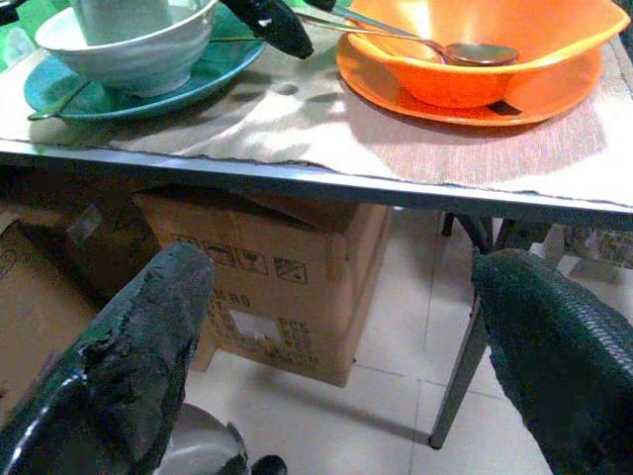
* **pixel (x=284, y=278) depth (from camera) (centimeters):** 62
* **pixel (x=356, y=296) camera depth (centimeters):** 73
* **pixel (x=126, y=293) distance from lens (centimeters):** 7
* **Euclidean distance pixel (x=126, y=293) to pixel (x=243, y=133) (centimeters):** 27
* **pixel (x=243, y=133) z distance from camera (centimeters):** 33
* **estimated depth of pixel (x=141, y=354) (centimeters):** 7
